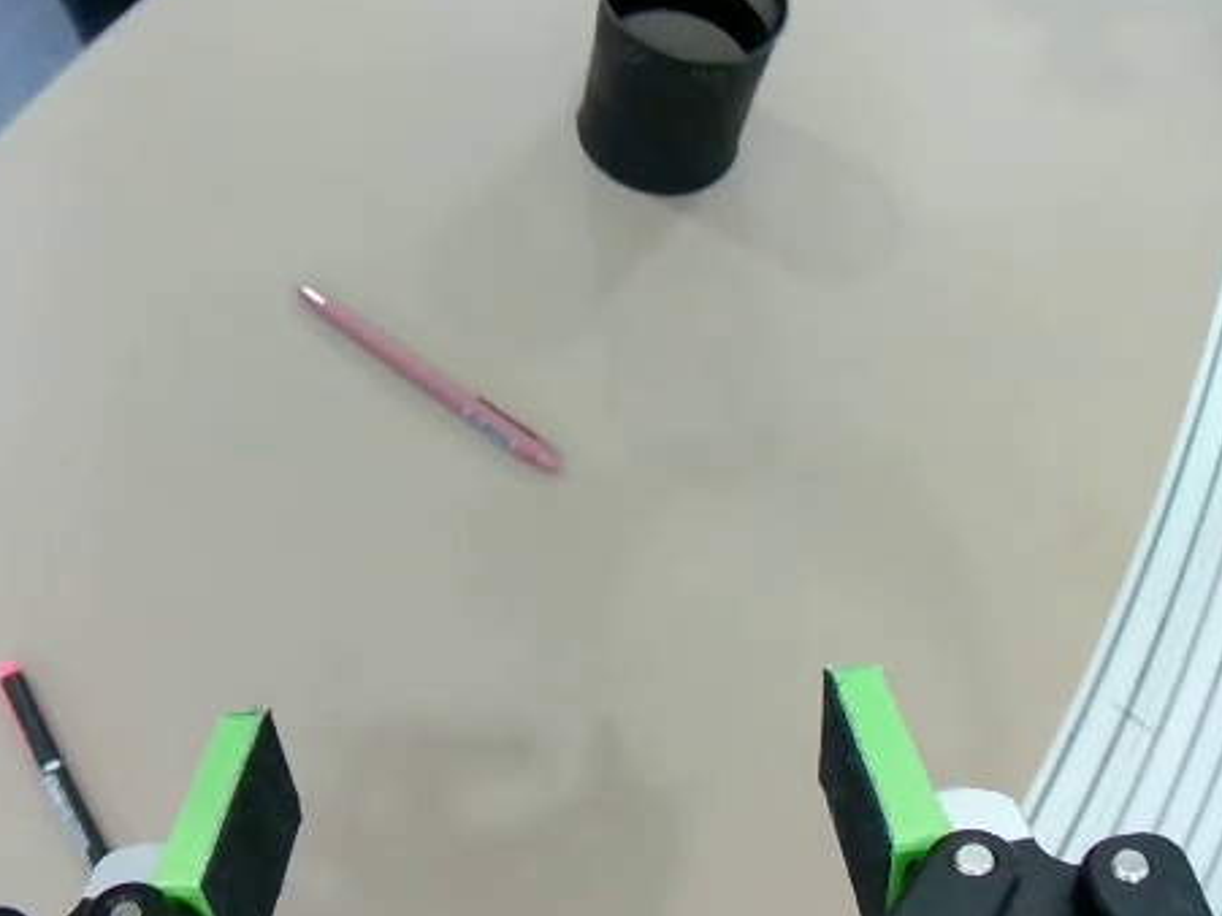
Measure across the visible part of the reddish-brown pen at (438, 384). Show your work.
Physical span ≈ 14.4 cm
Edge pixels: (299, 287), (559, 469)
Span in pixels = √((559 − 299)² + (469 − 287)²) = 317 px
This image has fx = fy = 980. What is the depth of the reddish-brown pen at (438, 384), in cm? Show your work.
Depth = focal length × physical span / span in pixels = 980 × 14.4 / 317 = 44.5 cm
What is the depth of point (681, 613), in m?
0.402
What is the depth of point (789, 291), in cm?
45.4
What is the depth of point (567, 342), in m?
0.438
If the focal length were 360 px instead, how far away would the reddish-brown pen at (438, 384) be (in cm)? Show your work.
Depth = focal length × physical span / span in pixels = 360 × 14.4 / 317 = 16.4 cm
